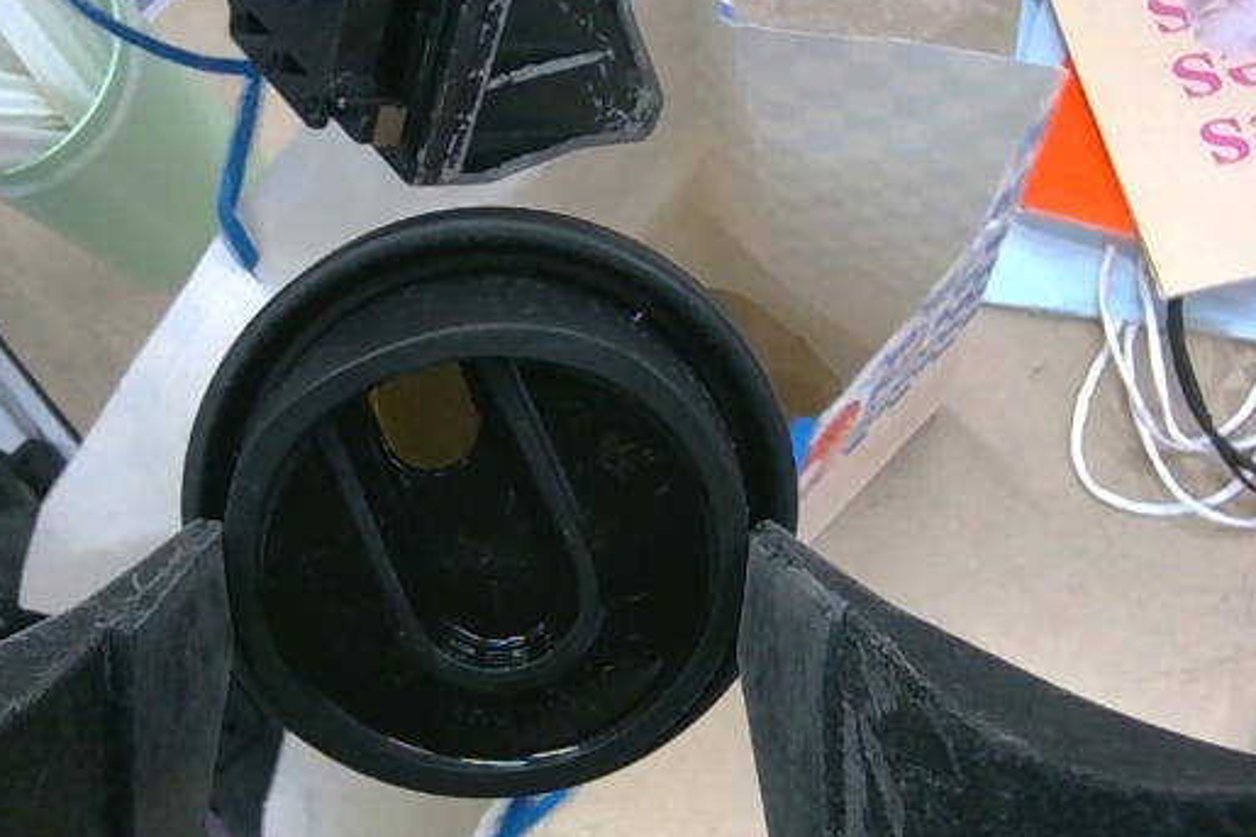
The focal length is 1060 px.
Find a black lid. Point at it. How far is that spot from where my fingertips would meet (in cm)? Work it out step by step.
Where the fingertips would meet: pixel (486, 543), depth ~ 15.0 cm
Black lid: pixel (488, 467), depth ~ 14.3 cm
Ahead = object depth - fingertip depth = 14.3 - 15.0 = -0.7 cm
Right of the fingertips ~ 0.0 cm
Down from the fingertips ~ -1.1 cm
Distance = sqrt(ahead**2 + right**2 + down**2) = sqrt((-0.7)**2 + 0.0**2 + (-1.1)**2) = 1.3 cm
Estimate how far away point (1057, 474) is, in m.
0.49
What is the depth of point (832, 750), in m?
0.10
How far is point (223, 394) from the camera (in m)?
0.14
